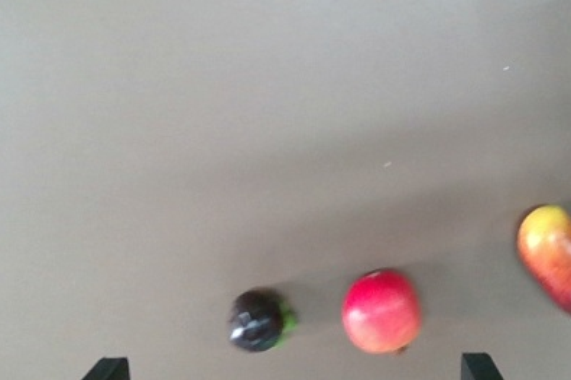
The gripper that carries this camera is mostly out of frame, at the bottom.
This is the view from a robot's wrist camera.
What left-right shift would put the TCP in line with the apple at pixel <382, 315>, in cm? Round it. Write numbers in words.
Six centimetres right.
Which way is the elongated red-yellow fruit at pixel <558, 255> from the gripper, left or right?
Right.
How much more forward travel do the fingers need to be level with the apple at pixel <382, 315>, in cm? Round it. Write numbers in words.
Thirty-six centimetres.
